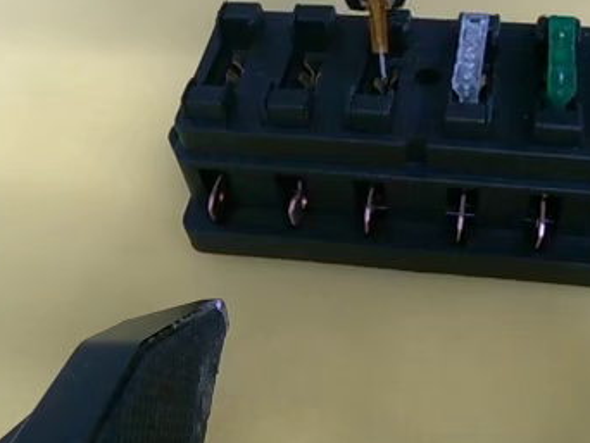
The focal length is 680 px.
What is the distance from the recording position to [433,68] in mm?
127

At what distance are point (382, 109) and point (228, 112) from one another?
0.028 m

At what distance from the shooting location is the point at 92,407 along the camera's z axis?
67 millimetres

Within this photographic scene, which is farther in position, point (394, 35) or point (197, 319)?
point (394, 35)

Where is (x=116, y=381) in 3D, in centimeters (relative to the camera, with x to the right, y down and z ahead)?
(-1.8, 1.6, 7.0)

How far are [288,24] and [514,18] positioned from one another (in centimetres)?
6.4

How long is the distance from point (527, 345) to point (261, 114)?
0.211ft

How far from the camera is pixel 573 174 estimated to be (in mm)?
112

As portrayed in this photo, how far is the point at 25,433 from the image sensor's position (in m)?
0.066

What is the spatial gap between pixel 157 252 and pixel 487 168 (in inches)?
2.78

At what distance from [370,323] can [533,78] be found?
0.181 feet

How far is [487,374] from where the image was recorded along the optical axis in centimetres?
11.9

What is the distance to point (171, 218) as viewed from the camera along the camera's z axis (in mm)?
152

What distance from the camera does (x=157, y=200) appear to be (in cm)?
15.5

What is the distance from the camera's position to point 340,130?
0.396 ft

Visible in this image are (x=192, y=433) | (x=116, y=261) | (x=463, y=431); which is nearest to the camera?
(x=192, y=433)

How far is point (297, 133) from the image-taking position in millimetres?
122

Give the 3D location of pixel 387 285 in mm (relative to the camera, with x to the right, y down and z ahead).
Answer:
(18, 12, 134)

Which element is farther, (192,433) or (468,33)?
(468,33)

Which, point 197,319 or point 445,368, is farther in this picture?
point 445,368

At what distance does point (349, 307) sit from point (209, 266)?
1.20 inches

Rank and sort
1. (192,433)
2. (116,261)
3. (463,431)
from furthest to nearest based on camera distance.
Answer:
(116,261), (463,431), (192,433)

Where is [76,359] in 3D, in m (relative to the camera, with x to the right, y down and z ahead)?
(-0.023, 0.015, 0.075)
